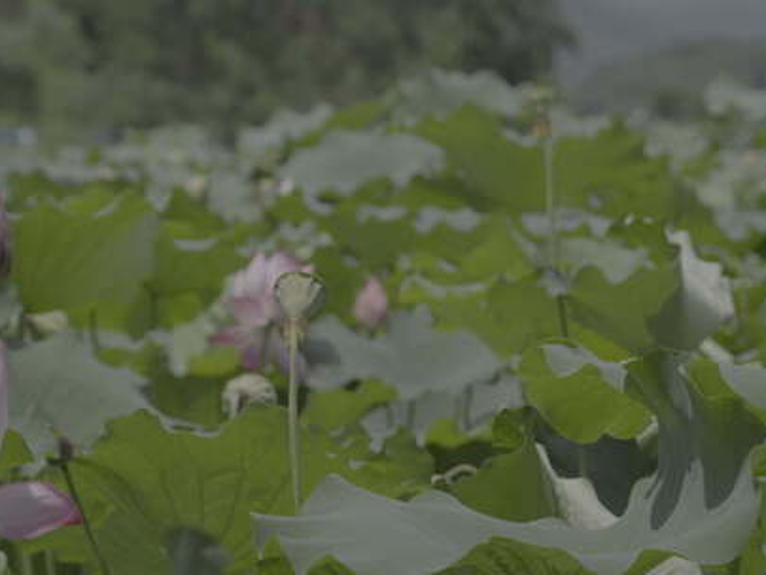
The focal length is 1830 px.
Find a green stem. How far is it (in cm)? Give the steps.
Pixel: (553, 227)
Opposite edges: (545, 137), (562, 335)
Size in pixels = √((562 − 545)² + (335 − 137)²) = 199 px
Real size ≈ 36.6 cm
Depth = focal length × real size ÷ size in pixels = 1830 × 36.6 ÷ 199 = 336.6 cm
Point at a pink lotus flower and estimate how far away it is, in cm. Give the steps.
Pixel: (258, 311)
Opposite edges: (246, 367), (271, 256)
Size in pixels = √((271 − 246)² + (367 − 256)²) = 114 px
Real size ≈ 18.6 cm
Depth = focal length × real size ÷ size in pixels = 1830 × 18.6 ÷ 114 = 298.6 cm
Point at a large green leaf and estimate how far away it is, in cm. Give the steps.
Pixel: (400, 356)
Opposite edges: (309, 352), (500, 364)
Size in pixels = √((500 − 309)² + (364 − 352)²) = 191 px
Real size ≈ 33.1 cm
Depth = focal length × real size ÷ size in pixels = 1830 × 33.1 ÷ 191 = 317.1 cm
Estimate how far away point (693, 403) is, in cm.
202.6
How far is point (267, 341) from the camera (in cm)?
300.8
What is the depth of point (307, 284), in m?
2.27
